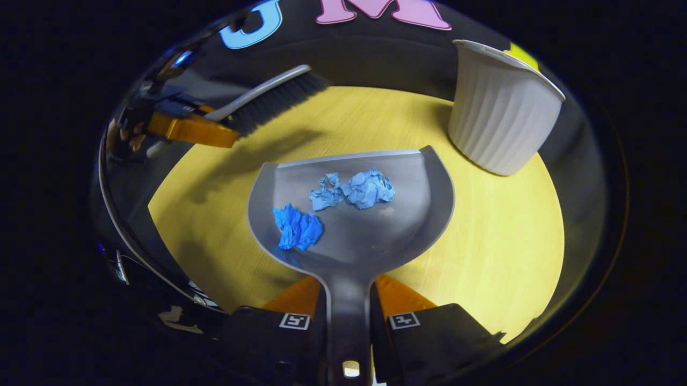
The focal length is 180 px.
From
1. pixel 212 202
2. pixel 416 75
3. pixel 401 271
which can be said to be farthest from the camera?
pixel 416 75

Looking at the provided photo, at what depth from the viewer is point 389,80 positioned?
37.2cm

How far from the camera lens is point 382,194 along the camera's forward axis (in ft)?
0.536

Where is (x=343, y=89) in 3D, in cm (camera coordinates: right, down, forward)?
(-0.4, -34.6, 39.9)

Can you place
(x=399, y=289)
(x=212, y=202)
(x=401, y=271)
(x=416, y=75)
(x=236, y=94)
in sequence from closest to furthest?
1. (x=399, y=289)
2. (x=401, y=271)
3. (x=212, y=202)
4. (x=416, y=75)
5. (x=236, y=94)

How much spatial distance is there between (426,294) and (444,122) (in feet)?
1.095

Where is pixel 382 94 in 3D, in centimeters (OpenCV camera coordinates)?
(9.6, -29.7, 35.9)

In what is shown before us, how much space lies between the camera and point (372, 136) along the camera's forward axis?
0.254 meters

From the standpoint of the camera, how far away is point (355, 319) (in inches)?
3.04

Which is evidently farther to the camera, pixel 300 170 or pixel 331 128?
pixel 331 128

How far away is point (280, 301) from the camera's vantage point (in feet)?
0.272

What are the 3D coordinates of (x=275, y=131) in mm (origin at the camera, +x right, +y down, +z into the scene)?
(-139, -150, 300)

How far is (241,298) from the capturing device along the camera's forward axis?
0.134 m

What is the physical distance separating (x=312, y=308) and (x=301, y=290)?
0.023 m

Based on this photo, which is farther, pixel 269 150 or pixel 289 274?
pixel 269 150

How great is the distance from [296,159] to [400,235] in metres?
0.185

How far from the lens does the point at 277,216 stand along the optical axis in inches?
6.71

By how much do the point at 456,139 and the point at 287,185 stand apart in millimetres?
263

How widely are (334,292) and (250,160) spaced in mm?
263

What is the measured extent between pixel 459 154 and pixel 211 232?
0.392 m

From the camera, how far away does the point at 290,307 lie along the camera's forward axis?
77 millimetres

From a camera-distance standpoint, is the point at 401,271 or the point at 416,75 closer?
the point at 401,271

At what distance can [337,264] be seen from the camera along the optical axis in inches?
5.52
